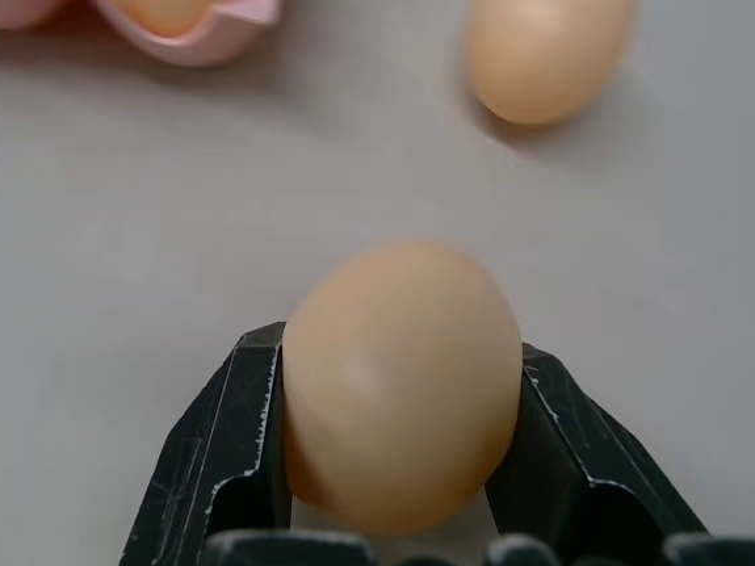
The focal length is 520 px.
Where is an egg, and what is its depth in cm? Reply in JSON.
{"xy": [403, 344], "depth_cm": 6.8}
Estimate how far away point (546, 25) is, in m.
0.121
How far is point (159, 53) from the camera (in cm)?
12.1
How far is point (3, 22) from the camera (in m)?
0.121
